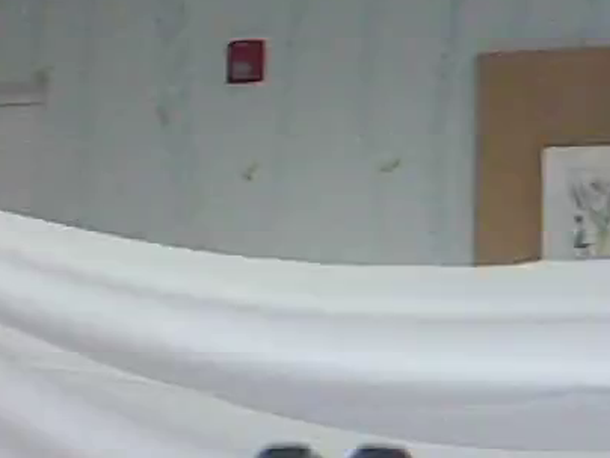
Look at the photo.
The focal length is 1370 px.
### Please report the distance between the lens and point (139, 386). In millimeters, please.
1276 mm.

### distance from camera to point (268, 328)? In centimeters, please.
126.7 cm.

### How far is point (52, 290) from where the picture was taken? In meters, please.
1.323 m.

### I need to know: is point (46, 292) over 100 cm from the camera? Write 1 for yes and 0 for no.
1

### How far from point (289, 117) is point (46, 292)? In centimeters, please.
350.9 cm.

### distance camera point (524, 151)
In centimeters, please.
445.3 cm.

